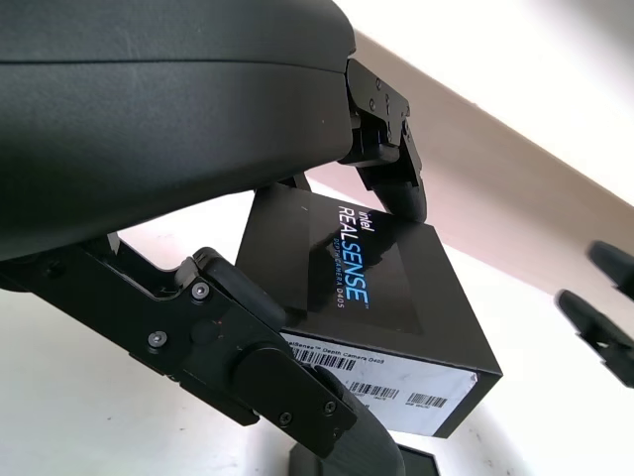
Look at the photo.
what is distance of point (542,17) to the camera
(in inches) 17.8 inches.
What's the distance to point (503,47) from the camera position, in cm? 46.6 centimeters.
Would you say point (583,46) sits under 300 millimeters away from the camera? No.
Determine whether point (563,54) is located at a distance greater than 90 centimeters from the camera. No.
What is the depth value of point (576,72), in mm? 491 millimeters.
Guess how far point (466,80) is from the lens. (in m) 0.483 meters.
